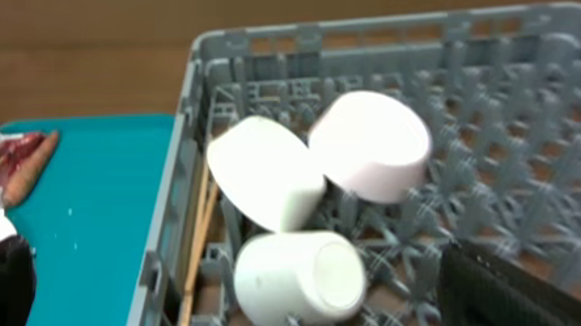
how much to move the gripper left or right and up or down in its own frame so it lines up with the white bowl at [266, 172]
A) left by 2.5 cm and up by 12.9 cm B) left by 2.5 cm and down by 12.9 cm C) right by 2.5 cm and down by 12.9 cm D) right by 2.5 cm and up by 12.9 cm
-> C)
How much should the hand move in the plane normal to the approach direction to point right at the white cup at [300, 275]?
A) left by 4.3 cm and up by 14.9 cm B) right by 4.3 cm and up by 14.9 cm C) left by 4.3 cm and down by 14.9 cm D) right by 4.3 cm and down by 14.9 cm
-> D)
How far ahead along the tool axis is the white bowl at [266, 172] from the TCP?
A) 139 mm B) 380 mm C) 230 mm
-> C)
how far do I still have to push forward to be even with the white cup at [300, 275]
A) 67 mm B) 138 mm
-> B)
